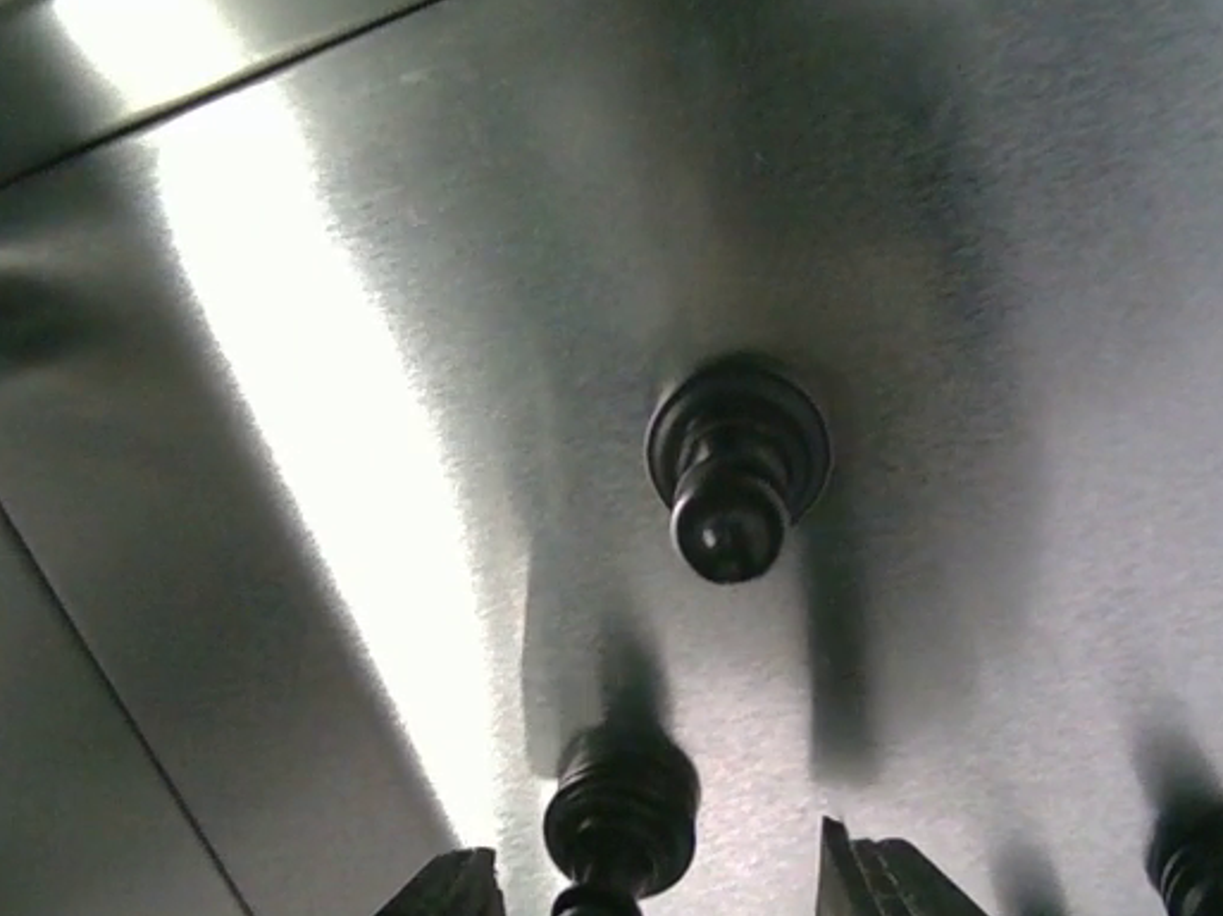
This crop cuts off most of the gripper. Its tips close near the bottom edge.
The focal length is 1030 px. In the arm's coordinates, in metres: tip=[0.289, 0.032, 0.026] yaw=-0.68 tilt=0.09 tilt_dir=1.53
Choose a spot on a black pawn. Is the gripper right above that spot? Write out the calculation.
Black pawn: at (623, 805)
Where the gripper would land: (685, 854)
Offset right in the picture: about -0.007 m
Offset up in the picture: about 0.004 m
Picture right, in the arm's axes = (cos(yaw), sin(yaw)) = (cos(-0.68), sin(-0.68)) = (0.778, -0.629)
Picture up, in the arm's axes = (-sin(yaw), cos(yaw)) = (0.629, 0.778)
Move = offset right * picture right + offset up * picture up = -0.007 * (0.778, -0.629) + 0.004 * (0.629, 0.778) = (-0.003, 0.008) m
New position = tip + move = (0.289, 0.032) + (-0.003, 0.008) = (0.286, 0.040) m
Distance to move = sqrt((-0.003)^2 + 0.008^2) = 0.009 m
Lined up (within 0.02 m)? 0.009 < 0.02, so yes
